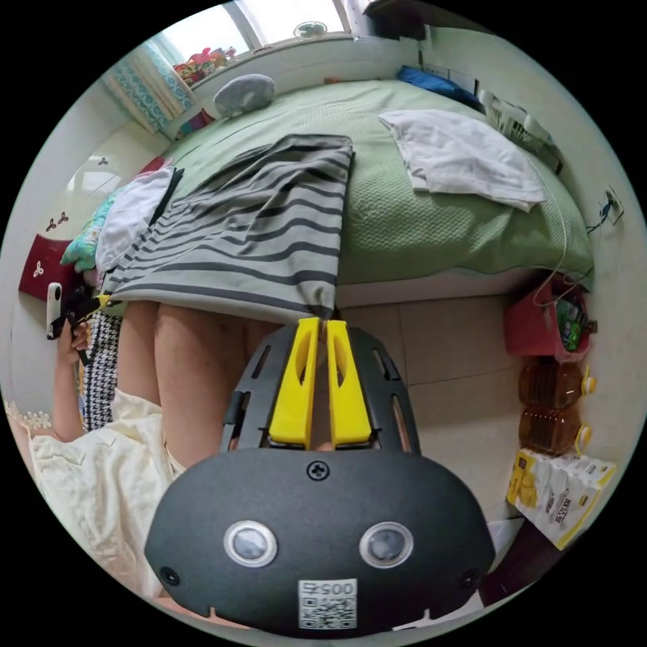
In this image, the depth of the spot at pixel (x=412, y=369) is roughly twenty-three inches.
The distance between the camera and the spot at pixel (x=428, y=233) comes out to nine inches.
distance from the spot at pixel (x=455, y=335) to the spot at pixel (x=428, y=233) is roughly nineteen inches
The real-world distance between the spot at pixel (x=412, y=369) and the spot at pixel (x=359, y=275) is approximately seventeen inches.
The distance between the camera and the spot at pixel (x=483, y=378) comes out to twenty-one inches.
